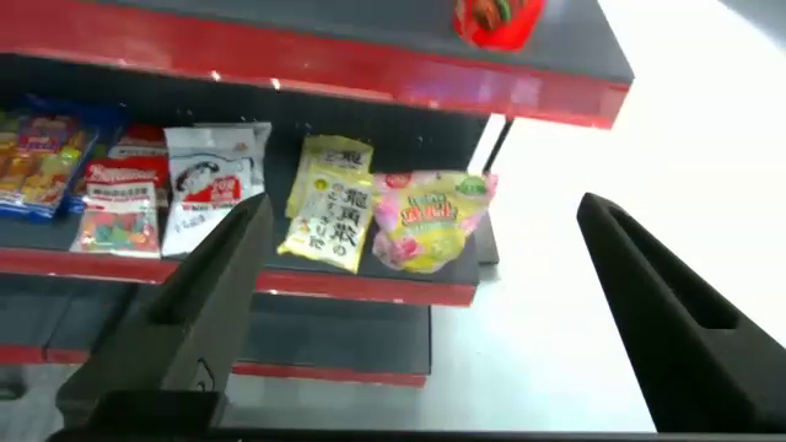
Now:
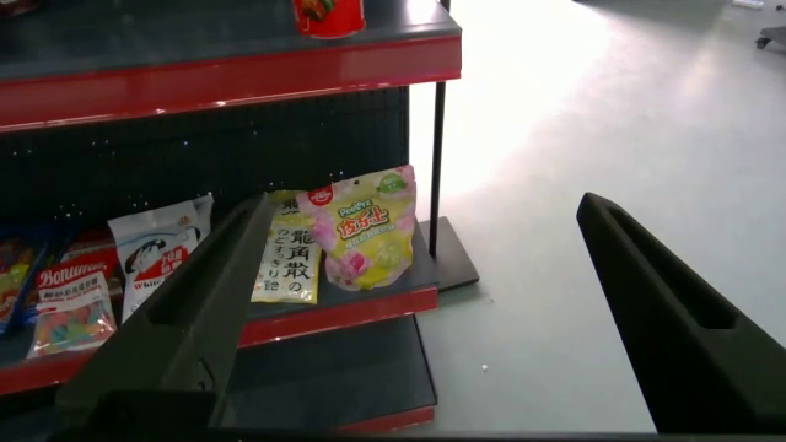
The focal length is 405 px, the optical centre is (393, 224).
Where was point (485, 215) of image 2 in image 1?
[522, 199]
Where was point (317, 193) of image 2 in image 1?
[394, 176]
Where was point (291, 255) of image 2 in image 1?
[341, 216]
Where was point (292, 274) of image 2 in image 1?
[339, 236]
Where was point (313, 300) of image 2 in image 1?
[354, 269]
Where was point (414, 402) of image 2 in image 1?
[410, 369]
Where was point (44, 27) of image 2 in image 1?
out of view
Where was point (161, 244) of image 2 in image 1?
[214, 168]
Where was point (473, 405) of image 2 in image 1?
[459, 380]
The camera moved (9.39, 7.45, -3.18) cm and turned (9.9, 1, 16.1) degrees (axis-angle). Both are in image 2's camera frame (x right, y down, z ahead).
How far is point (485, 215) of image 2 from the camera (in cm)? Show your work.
In image 1: (522, 199)
Lens distortion: small
Without the rotation = (522, 199) rotated by (-9.9, -1, -16.1) degrees = (512, 235)
Parallax in x = 512 - 485 = 27 px
Pixels from centre = 512 - 393 = 119 px
Depth = (focal length · move right - pixels from centre · move ahead) / parallax = (405 · 9.39 - 119 · (-3.18)) / 27 = (3802.95 - (-378.42)) / 27 = 4181.37 / 27 = 154.9 cm
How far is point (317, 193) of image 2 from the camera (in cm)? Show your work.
In image 1: (394, 176)
Lens distortion: small
Without the rotation = (394, 176) rotated by (-9.9, -1, -16.1) degrees = (383, 248)
Parallax in x = 383 - 317 = 66 px
Pixels from centre = 383 - 393 = -10 px
Depth = (focal length · move right - pixels from centre · move ahead) / parallax = (405 · 9.39 - (-10) · (-3.18)) / 66 = (3802.95 - 31.8) / 66 = 3771.15 / 66 = 57.1 cm
